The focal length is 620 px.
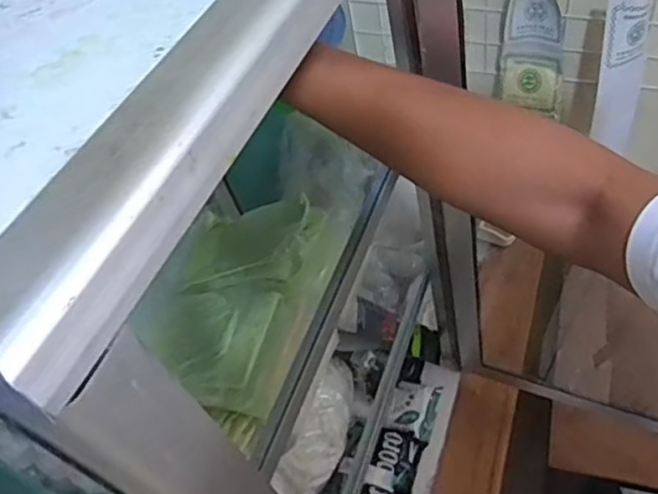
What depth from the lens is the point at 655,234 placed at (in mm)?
306

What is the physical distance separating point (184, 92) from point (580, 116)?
821 millimetres

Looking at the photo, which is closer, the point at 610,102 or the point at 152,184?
the point at 152,184

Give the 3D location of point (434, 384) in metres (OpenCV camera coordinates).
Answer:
(0.141, 0.174, 0.815)

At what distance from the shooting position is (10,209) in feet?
0.67

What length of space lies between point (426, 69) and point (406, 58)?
0.02m

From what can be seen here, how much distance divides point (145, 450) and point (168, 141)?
104mm

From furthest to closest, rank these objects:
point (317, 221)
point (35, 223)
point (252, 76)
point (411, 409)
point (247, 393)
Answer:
point (411, 409) > point (317, 221) > point (247, 393) > point (252, 76) > point (35, 223)

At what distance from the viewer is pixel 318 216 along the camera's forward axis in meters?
0.66

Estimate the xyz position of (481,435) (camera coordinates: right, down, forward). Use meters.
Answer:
(0.202, 0.241, 0.816)

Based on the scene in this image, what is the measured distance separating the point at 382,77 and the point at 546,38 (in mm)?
552

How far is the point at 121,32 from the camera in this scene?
257 mm

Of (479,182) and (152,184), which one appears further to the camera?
(479,182)

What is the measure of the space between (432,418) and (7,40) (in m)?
0.65

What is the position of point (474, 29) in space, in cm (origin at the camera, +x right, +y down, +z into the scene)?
(21.8, -32.8, 88.0)

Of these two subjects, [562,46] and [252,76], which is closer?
[252,76]

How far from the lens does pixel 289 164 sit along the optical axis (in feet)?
3.19

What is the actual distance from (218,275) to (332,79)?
0.32 m

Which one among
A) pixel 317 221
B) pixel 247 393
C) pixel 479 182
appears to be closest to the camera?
pixel 479 182

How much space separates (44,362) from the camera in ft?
0.60

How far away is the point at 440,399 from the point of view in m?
0.80

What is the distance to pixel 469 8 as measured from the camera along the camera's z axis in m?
0.85

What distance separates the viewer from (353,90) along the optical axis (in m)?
0.39
